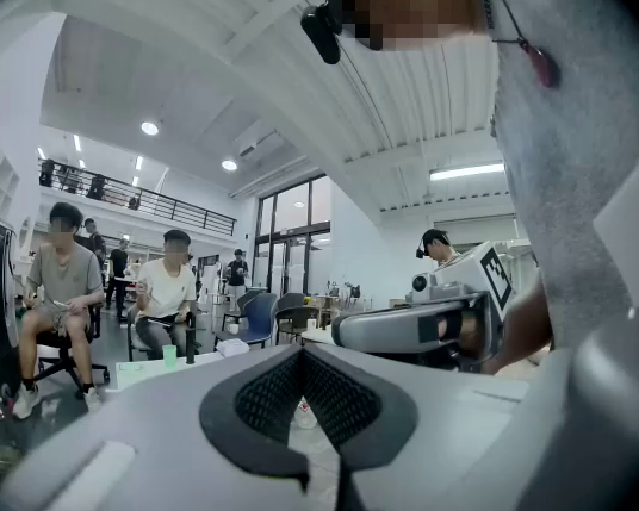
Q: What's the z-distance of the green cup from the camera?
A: Around 0.59 meters.
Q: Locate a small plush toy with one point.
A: I can't see the small plush toy here.
